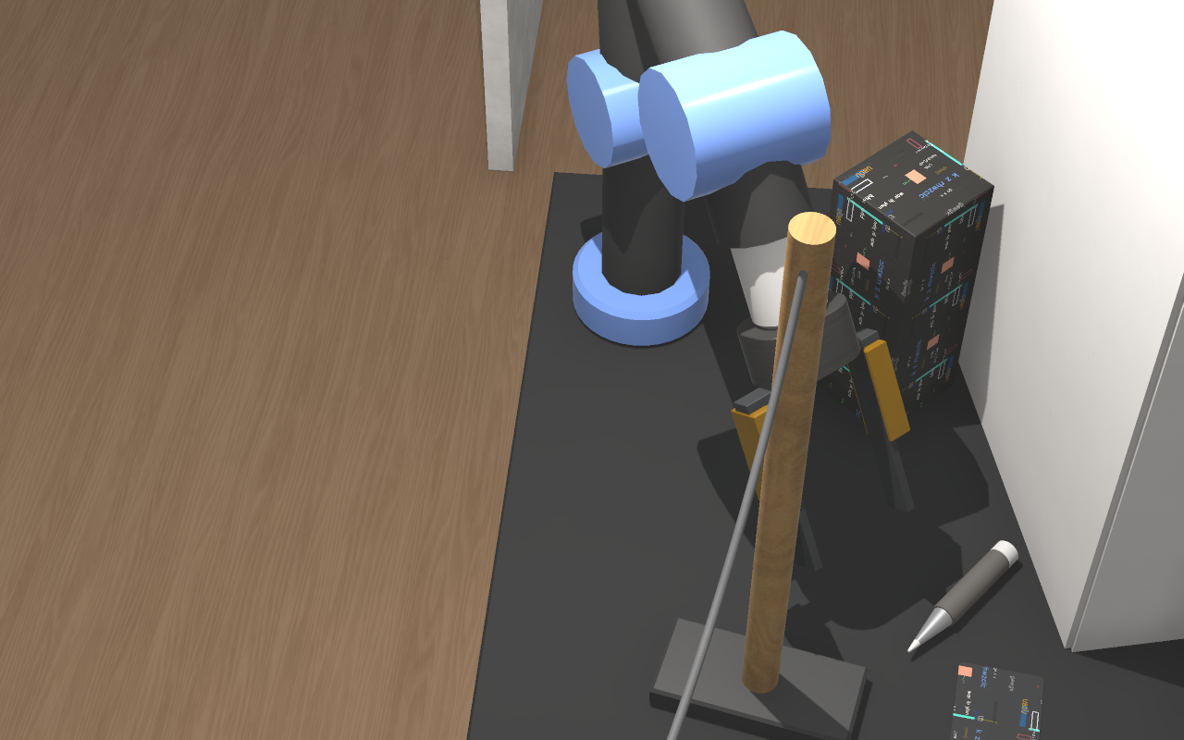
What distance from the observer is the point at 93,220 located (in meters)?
2.452

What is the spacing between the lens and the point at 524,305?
2351mm

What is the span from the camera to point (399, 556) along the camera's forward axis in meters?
2.095

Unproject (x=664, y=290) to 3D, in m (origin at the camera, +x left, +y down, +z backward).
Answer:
(-0.053, -0.058, -1.427)

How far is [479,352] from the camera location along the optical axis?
7.540 feet

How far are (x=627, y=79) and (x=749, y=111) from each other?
0.223 meters

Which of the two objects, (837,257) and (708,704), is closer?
(708,704)

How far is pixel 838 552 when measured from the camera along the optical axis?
1.308m

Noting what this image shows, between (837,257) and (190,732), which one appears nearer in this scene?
(837,257)

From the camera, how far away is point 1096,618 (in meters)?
1.228

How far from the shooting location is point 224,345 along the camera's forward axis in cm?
230.6

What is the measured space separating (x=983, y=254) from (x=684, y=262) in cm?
22.8

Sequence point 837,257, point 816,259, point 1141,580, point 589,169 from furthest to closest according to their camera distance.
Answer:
point 589,169
point 837,257
point 1141,580
point 816,259

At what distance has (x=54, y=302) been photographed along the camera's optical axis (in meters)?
2.353

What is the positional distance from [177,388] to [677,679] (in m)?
1.181

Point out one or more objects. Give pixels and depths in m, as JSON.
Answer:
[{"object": "box", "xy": [908, 262], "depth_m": 1.253}]

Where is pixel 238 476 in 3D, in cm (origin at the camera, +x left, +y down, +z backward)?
(39.5, 11.9, -216.9)

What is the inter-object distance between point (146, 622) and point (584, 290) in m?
0.828
